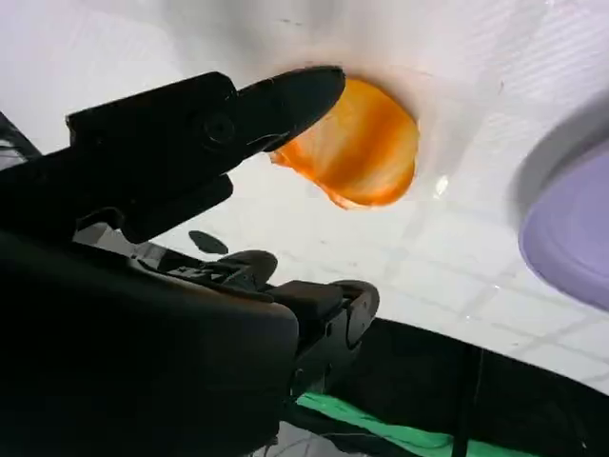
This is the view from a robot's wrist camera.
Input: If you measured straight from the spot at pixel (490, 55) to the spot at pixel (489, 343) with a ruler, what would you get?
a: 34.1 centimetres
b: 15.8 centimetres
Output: a
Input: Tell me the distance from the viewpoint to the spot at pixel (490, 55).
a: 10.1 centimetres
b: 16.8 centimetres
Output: b
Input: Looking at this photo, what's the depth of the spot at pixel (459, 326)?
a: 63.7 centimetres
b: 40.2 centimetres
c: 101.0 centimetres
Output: b
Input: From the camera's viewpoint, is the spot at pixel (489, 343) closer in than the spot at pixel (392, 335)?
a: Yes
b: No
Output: a
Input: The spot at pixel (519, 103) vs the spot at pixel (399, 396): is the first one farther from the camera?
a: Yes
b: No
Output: b
